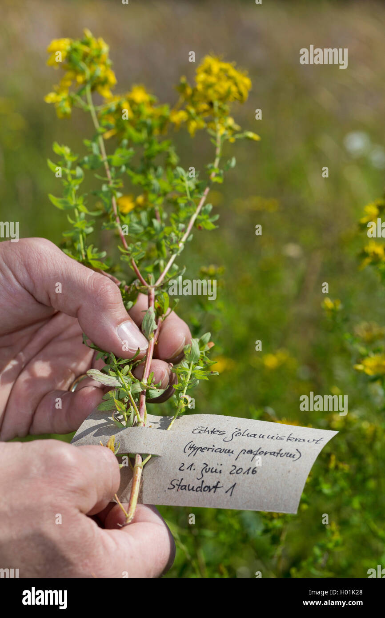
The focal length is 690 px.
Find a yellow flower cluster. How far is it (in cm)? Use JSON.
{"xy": [80, 69], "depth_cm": 31.7}
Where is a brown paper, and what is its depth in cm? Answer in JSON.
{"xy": [215, 459], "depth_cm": 26.4}
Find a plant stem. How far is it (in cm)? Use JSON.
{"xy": [150, 297], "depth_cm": 30.3}
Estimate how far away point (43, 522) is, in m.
0.244
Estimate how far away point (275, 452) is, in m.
0.261
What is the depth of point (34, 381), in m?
0.349
